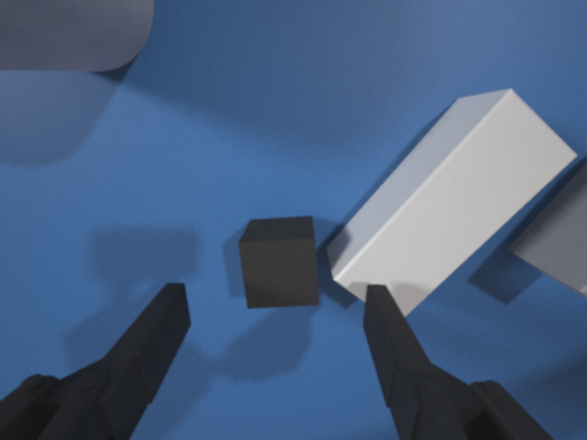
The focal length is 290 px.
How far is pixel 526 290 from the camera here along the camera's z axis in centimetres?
17.6

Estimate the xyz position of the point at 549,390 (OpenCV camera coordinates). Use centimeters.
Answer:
(17.9, 11.9, 20.0)

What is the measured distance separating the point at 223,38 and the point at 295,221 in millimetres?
97

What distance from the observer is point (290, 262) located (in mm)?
135

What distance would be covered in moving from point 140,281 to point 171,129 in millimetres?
97

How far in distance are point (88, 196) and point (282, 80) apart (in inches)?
5.01

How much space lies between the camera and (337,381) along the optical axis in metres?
0.20

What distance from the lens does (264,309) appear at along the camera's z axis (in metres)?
0.18

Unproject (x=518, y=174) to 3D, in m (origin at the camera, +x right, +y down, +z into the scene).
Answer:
(0.091, -0.018, 0.116)

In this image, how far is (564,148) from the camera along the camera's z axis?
112 mm

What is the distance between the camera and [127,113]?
0.15 metres

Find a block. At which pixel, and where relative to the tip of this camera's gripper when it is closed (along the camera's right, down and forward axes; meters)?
(279, 262), offset (0.001, -0.018, 0.008)

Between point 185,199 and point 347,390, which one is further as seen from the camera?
point 347,390

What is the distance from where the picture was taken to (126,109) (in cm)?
15.0

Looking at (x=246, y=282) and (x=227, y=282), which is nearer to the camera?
(x=246, y=282)

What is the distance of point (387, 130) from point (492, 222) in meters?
0.07

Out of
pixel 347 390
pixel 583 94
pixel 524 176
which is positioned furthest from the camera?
pixel 347 390

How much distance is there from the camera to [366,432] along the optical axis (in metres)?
0.22
